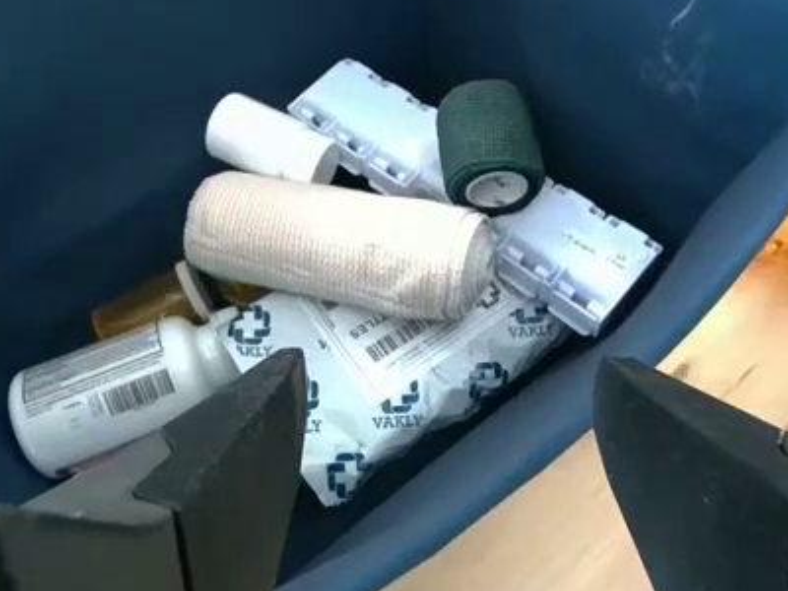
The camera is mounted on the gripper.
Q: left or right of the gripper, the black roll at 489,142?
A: right
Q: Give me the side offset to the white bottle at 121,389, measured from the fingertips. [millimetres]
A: left by 162
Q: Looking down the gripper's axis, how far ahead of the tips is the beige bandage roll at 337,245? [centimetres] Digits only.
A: 19.9
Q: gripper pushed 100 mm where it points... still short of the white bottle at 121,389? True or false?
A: True
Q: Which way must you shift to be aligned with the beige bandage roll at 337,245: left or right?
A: left
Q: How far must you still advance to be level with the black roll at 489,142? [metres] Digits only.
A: 0.213
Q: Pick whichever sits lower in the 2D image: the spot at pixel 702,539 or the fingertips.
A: The spot at pixel 702,539
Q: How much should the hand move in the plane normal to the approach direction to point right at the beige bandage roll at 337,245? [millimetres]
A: left by 37, down by 41
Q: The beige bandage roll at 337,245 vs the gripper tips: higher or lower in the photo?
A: Higher
